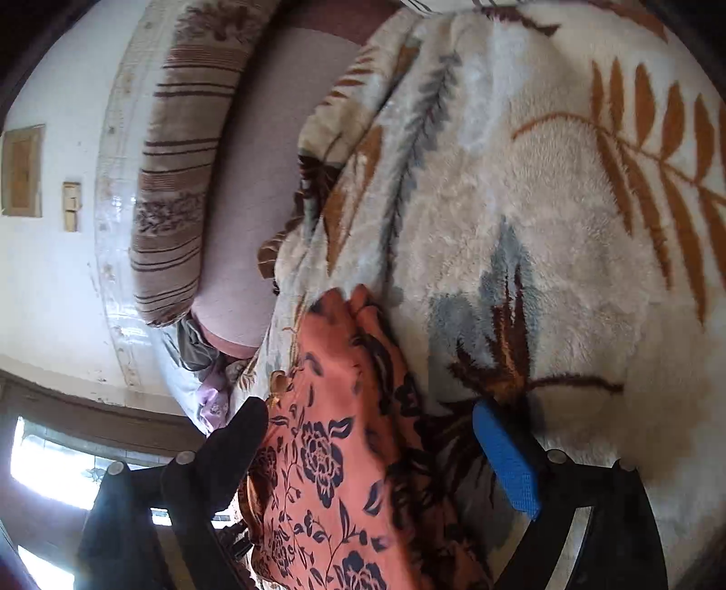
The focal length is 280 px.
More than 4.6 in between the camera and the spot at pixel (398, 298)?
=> yep
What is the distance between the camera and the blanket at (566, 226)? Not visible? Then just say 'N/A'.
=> It's roughly 3.3 in from the lens.
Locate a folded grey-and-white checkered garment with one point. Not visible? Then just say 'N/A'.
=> N/A
